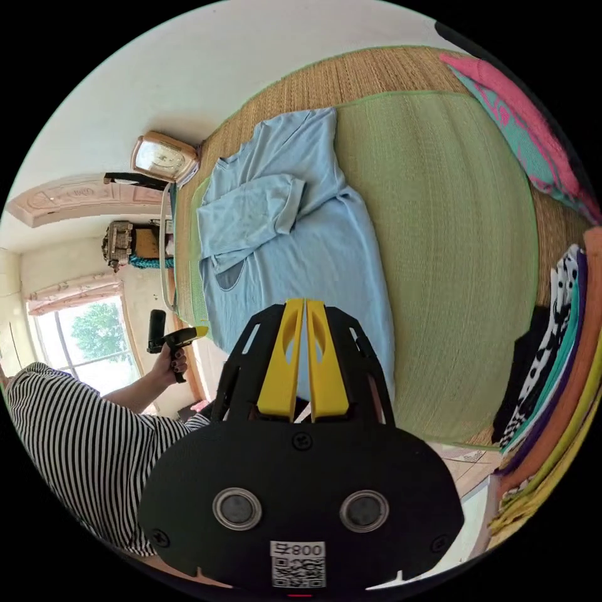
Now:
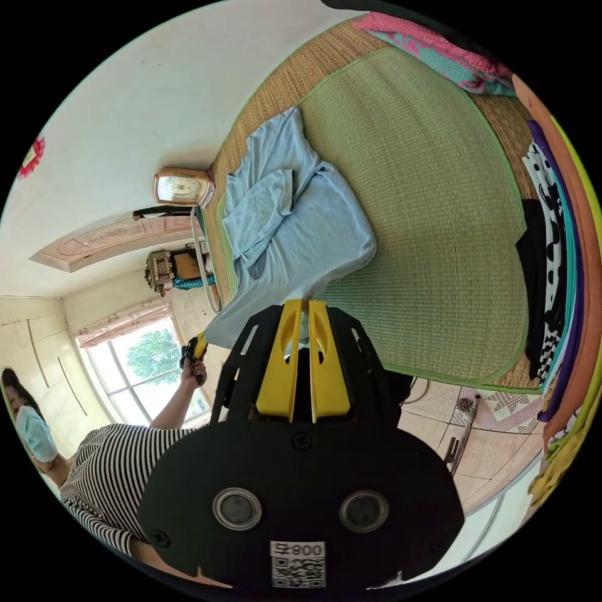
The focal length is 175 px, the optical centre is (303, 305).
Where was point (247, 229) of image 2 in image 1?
[225, 230]
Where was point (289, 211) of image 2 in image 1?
[288, 230]
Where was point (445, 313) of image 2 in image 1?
[433, 385]
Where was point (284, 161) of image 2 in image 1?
[296, 166]
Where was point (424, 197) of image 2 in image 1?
[453, 275]
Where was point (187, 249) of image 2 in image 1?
[151, 225]
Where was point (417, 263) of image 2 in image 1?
[423, 337]
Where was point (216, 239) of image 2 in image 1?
[184, 226]
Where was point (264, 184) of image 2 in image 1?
[261, 185]
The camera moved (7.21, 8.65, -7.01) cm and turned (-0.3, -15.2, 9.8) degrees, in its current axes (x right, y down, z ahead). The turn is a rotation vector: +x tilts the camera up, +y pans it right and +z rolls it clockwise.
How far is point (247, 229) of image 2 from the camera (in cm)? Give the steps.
In image 1: (225, 230)
Lens distortion: too large to triangulate
Depth ≈ 62.9 cm
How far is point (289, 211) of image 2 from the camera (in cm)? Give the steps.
In image 1: (288, 230)
Lens distortion: too large to triangulate
Depth ≈ 42.4 cm
